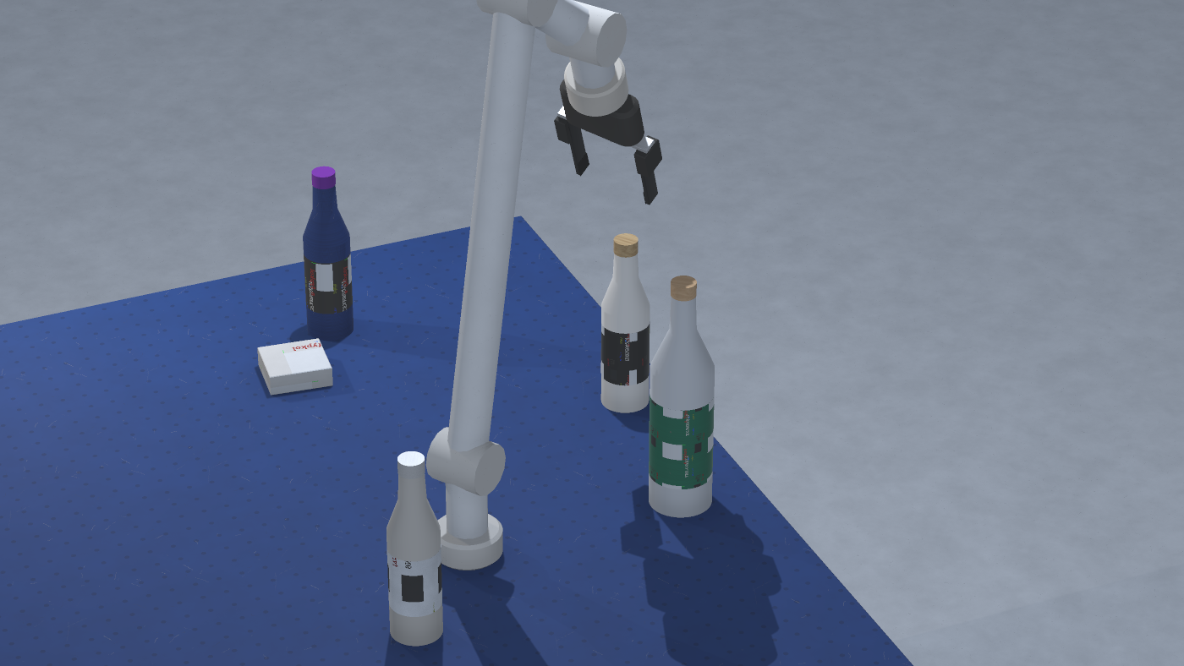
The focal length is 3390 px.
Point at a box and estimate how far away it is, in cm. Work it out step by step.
Pixel: (294, 366)
Opposite edges: (262, 371), (328, 361)
Size in the image = √((328 - 262)² + (371 - 361)²) = 67 px
Physical size ≈ 8.4 cm
Depth = focal length × physical size / size in the image = 3390 × 8.4 / 67 = 425.0 cm
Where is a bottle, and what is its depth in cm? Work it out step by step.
Pixel: (327, 263)
Opposite edges: (303, 254), (350, 252)
Size in the image = √((350 - 303)² + (254 - 252)²) = 47 px
Physical size ≈ 6.0 cm
Depth = focal length × physical size / size in the image = 3390 × 6.0 / 47 = 432.8 cm
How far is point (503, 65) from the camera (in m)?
3.698
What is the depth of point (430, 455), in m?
3.878
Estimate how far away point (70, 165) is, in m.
6.413
